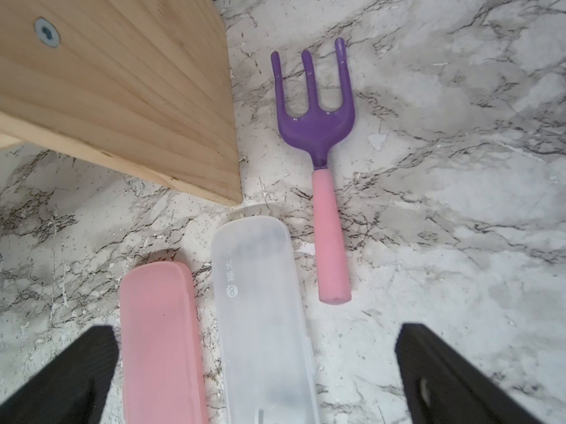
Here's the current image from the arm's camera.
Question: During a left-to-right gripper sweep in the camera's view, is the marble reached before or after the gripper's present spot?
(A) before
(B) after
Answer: (B)

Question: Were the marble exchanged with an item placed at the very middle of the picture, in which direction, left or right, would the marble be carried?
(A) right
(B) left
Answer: (B)

